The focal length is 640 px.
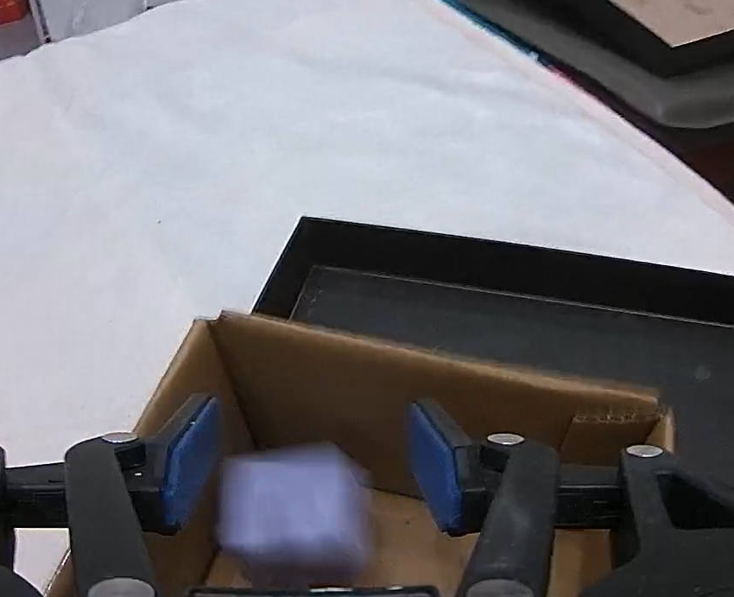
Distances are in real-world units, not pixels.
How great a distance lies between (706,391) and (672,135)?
0.287 metres

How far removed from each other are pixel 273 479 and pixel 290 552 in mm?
27

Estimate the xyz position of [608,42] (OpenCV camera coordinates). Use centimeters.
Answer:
(24.0, -24.3, 56.2)

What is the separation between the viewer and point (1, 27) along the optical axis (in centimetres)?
171.3

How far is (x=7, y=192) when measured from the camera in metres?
0.412

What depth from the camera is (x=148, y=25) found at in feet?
1.919

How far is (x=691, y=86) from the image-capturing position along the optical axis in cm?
51.1

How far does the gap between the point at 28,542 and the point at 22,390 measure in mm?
89

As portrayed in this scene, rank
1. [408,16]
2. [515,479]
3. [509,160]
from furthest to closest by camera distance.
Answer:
[408,16] > [509,160] > [515,479]

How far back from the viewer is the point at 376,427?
21.6cm

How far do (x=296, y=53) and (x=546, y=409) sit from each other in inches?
17.14

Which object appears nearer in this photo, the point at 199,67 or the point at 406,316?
the point at 406,316

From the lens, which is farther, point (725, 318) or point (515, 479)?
point (725, 318)

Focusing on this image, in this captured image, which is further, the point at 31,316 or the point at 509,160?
the point at 509,160

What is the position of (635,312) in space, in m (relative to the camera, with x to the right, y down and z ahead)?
(0.139, 0.009, 0.313)

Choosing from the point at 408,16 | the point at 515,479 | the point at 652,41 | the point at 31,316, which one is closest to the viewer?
the point at 515,479

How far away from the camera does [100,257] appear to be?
0.362 m

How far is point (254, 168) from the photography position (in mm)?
415

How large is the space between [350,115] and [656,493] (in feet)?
1.339

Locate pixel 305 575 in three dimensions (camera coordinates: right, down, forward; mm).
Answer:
(-20, 95, 207)

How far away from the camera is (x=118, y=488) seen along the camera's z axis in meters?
0.079

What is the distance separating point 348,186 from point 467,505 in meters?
0.321

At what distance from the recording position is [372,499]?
24.8 cm
